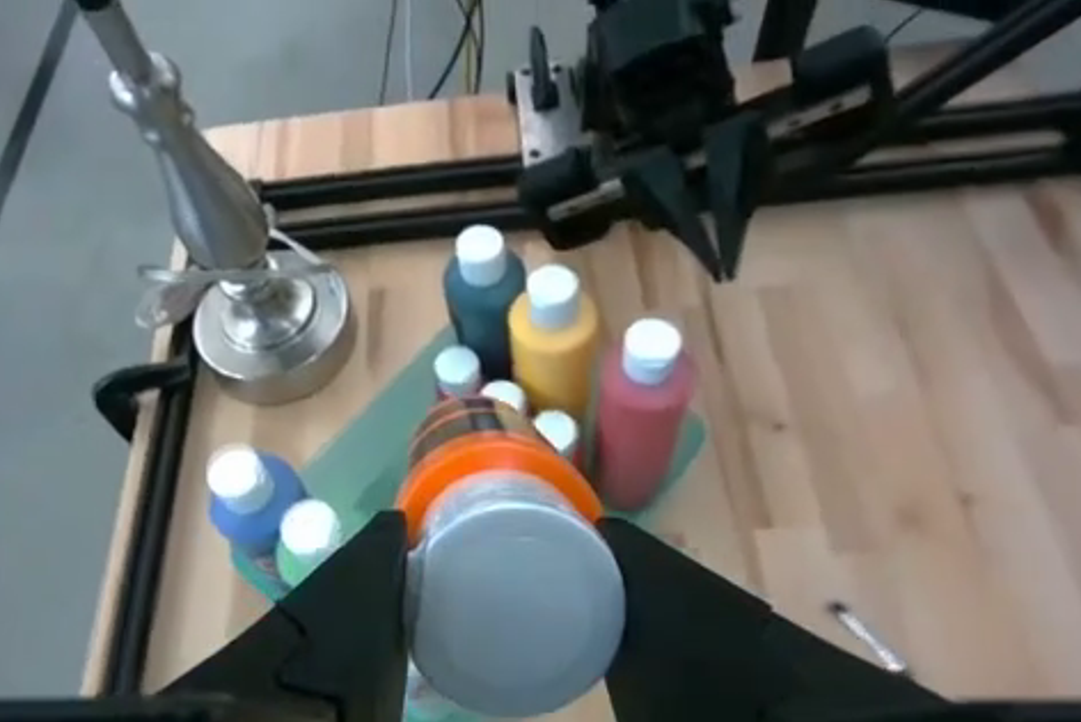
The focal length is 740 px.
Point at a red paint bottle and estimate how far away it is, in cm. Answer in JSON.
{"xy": [646, 374], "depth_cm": 37.6}
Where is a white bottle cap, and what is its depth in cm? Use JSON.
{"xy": [479, 241], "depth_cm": 42.1}
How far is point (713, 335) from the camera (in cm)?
56.1
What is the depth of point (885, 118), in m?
0.38
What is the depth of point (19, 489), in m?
1.58
